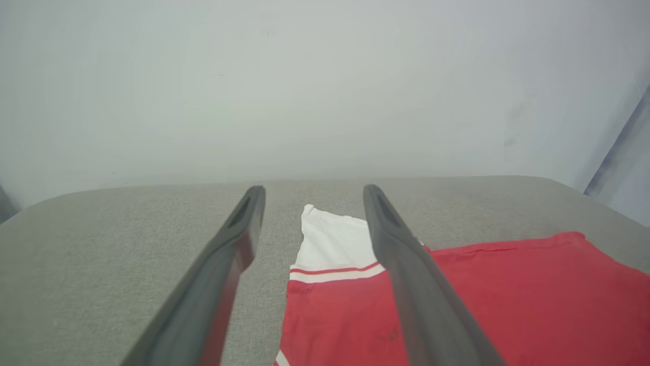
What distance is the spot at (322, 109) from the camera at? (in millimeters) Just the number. 613
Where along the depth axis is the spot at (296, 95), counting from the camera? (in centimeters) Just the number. 58.8
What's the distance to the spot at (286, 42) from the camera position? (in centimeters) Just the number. 53.3
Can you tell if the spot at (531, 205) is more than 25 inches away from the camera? nope
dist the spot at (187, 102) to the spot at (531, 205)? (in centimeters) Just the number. 73.1
